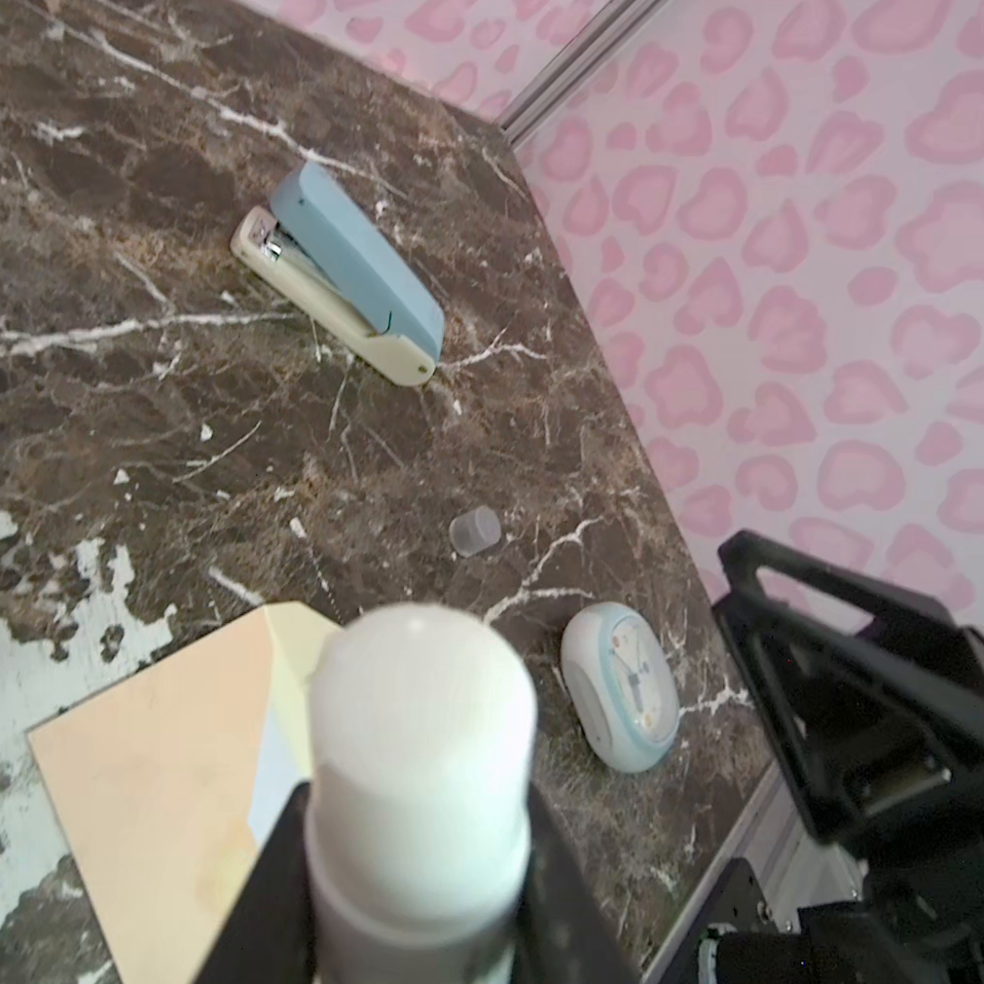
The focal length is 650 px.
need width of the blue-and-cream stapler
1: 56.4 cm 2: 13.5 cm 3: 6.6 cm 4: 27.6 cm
3: 6.6 cm
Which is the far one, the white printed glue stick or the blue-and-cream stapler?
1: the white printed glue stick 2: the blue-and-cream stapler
2: the blue-and-cream stapler
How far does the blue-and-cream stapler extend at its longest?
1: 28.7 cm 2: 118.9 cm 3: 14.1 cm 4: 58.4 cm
3: 14.1 cm
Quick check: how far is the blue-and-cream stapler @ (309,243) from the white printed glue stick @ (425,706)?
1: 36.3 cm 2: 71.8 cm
1: 36.3 cm
